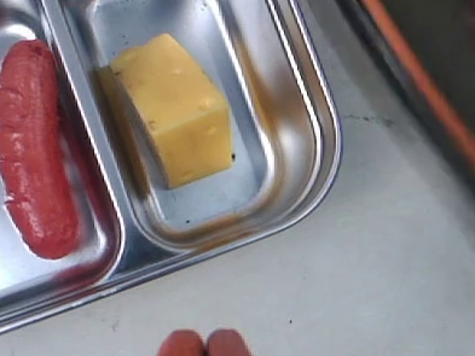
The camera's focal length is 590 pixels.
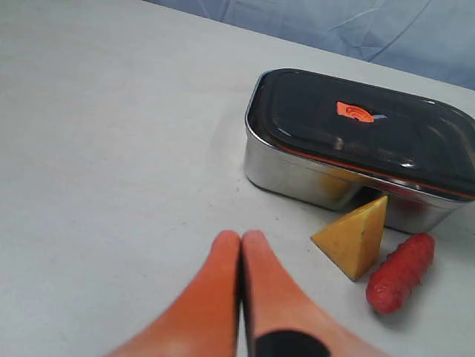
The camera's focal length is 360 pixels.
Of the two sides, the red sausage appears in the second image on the right.
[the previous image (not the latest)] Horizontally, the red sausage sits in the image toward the left.
